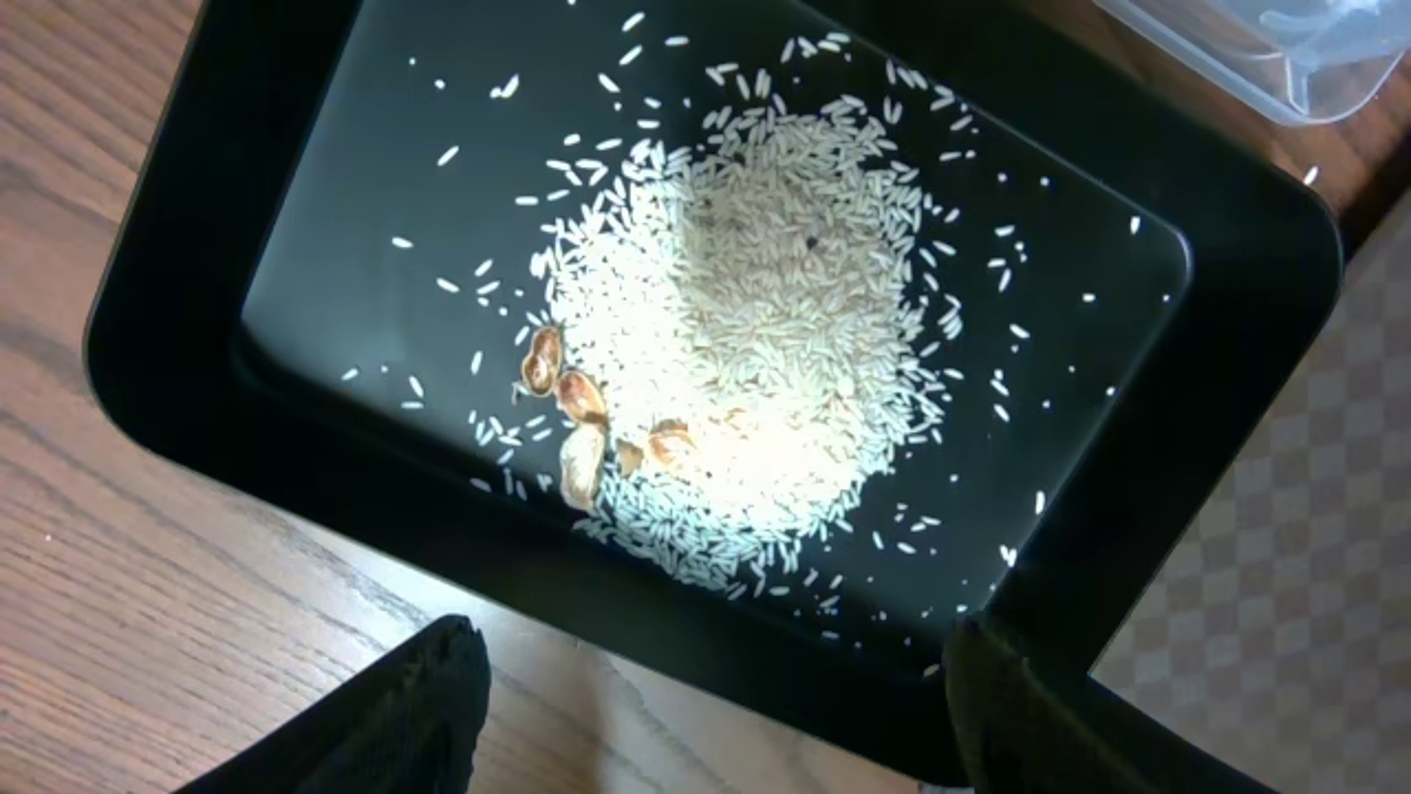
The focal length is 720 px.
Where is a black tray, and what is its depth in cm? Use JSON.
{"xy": [223, 342], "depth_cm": 20.3}
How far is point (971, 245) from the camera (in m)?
0.211
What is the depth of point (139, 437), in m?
0.168
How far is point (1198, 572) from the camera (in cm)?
23.9
